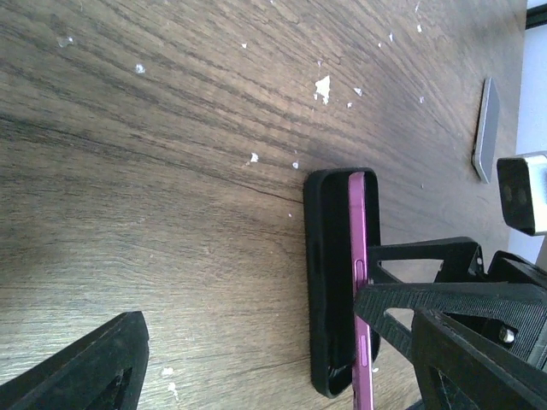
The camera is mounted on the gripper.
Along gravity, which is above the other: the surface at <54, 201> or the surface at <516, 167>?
surface at <516, 167>

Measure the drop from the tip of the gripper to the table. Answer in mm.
70

